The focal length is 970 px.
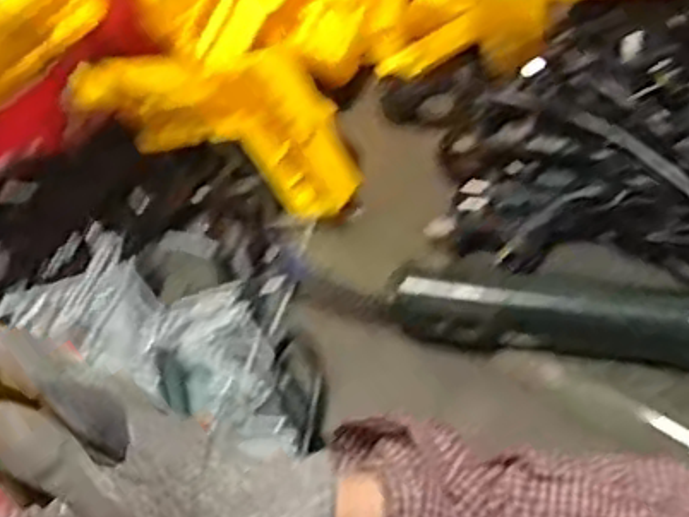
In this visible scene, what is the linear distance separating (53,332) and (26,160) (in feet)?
0.41

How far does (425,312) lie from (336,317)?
5.9cm

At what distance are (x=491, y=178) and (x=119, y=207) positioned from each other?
250mm

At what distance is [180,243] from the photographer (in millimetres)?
640

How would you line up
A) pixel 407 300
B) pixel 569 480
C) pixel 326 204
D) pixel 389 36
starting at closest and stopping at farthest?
pixel 569 480
pixel 407 300
pixel 326 204
pixel 389 36

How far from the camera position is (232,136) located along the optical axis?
2.051 ft

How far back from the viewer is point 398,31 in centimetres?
72.3

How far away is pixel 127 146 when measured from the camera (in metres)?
0.67

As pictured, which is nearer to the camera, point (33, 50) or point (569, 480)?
point (569, 480)

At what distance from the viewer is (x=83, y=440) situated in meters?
0.36

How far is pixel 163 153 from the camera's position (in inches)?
26.20

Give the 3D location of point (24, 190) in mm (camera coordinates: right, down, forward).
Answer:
(-206, -43, 636)

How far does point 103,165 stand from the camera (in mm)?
662

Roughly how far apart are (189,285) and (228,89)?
12.5 centimetres

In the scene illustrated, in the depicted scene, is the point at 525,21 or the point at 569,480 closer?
the point at 569,480

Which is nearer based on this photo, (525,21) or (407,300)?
(407,300)

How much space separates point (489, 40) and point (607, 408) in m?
0.28

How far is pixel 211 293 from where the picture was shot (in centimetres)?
61.4

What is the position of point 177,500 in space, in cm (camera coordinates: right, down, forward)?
(-6.3, 9.2, 36.8)

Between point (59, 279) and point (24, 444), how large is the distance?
276 millimetres

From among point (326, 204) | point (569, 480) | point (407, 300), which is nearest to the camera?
point (569, 480)

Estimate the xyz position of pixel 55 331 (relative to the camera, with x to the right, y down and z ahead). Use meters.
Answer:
(-0.173, 0.044, 0.590)

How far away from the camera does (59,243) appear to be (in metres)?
0.64
